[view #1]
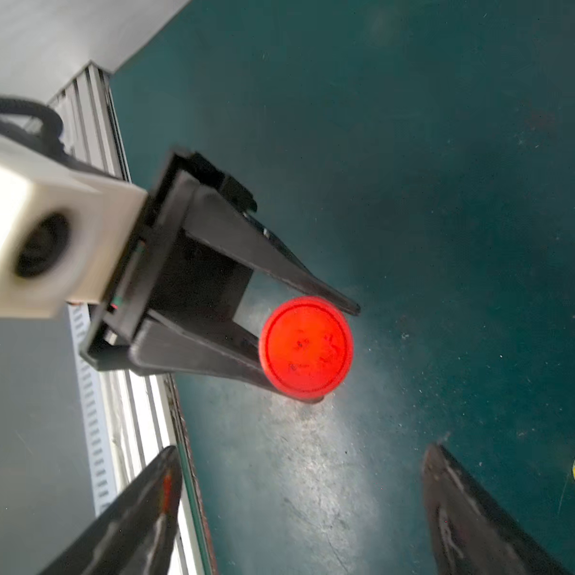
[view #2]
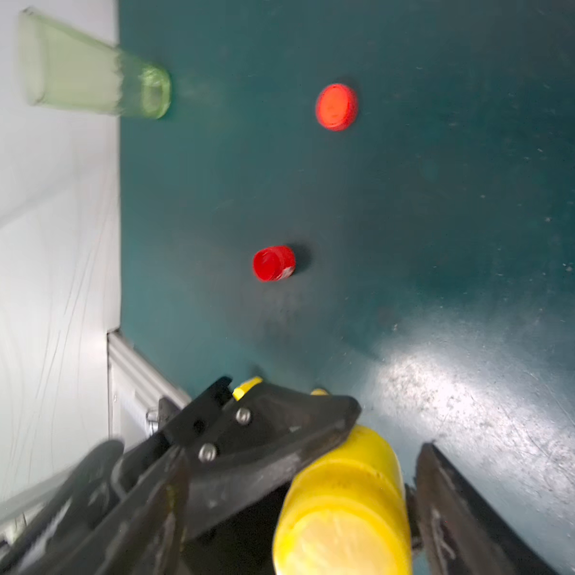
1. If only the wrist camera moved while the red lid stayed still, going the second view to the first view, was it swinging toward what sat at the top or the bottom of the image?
the top
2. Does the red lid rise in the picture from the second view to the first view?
no
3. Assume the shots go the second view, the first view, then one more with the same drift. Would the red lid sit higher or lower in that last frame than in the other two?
lower
